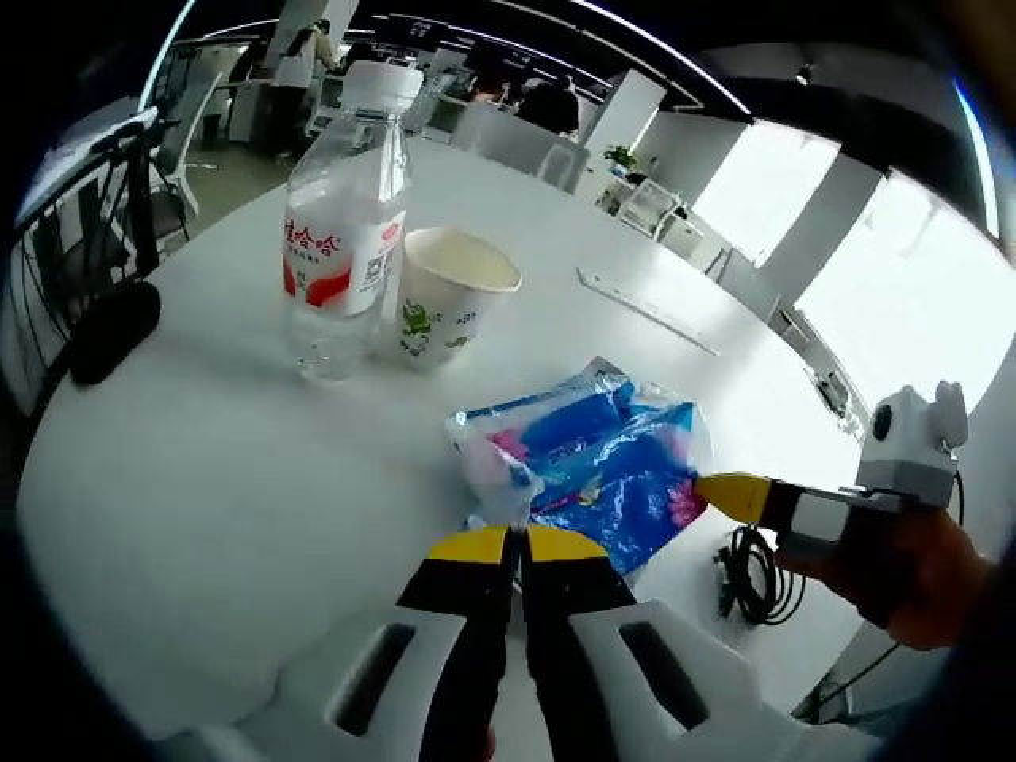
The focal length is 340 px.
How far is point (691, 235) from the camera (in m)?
2.948
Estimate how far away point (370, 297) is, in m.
0.149
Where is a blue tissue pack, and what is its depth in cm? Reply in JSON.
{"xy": [596, 457], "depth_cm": 13.9}
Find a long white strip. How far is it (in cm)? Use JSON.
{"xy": [643, 310], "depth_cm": 47.3}
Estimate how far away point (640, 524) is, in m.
0.140
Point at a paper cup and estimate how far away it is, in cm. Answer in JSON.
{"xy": [442, 299], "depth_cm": 17.4}
